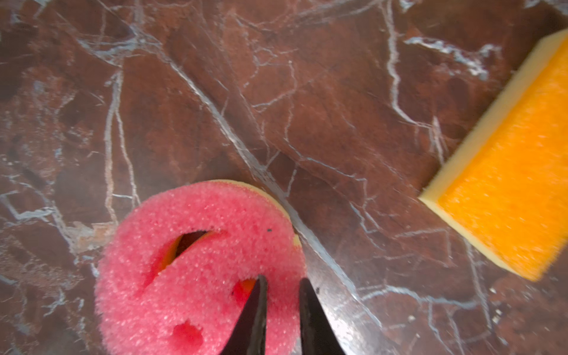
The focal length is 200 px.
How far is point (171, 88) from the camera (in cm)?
12.1
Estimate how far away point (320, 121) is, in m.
0.12
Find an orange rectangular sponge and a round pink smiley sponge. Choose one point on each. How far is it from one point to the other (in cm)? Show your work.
Orange rectangular sponge: pixel (498, 191), depth ≈ 10.8 cm
Round pink smiley sponge: pixel (170, 308), depth ≈ 9.3 cm
Difference across the image ≈ 17.7 cm
Depth difference = 10.8 − 9.3 = 1.5 cm
Straight-line distance = √(difference across the image² + depth difference²) = √(17.7² + 1.5²) = 17.8 cm
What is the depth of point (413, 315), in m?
0.14
